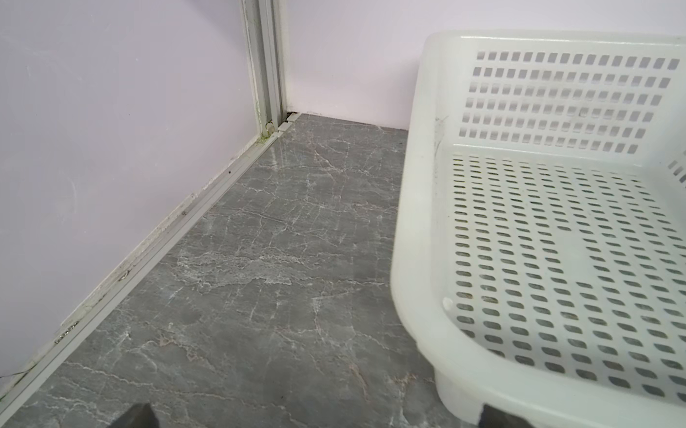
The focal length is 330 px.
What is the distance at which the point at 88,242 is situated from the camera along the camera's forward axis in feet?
0.858

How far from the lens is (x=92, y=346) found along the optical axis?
0.647 ft

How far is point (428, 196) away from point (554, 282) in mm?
159

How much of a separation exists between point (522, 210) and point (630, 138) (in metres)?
0.143

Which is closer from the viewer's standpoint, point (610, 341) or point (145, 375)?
point (145, 375)

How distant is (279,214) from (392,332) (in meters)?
0.144

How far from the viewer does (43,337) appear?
23.5cm

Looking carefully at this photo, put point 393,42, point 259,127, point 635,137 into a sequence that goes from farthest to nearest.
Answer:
1. point 259,127
2. point 393,42
3. point 635,137

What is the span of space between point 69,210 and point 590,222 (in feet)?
1.385

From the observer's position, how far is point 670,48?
0.318 m

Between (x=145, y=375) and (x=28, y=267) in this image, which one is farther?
(x=28, y=267)

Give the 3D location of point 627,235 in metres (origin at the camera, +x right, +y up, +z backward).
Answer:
(0.223, -0.017, -0.281)

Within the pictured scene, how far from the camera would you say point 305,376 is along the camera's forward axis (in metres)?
0.191

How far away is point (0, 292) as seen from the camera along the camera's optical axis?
0.662 ft

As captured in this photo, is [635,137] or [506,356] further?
[635,137]

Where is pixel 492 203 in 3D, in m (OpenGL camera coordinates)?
(0.130, 0.007, -0.306)

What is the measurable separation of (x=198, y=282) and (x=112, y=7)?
0.696ft

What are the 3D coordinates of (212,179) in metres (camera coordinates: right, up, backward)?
(-0.164, 0.040, -0.401)

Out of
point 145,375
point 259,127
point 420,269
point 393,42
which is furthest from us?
point 259,127

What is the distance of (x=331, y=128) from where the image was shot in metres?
0.426

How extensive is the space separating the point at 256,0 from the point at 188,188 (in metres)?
0.226

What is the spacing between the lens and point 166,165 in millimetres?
329

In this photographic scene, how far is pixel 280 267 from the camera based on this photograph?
0.253 metres
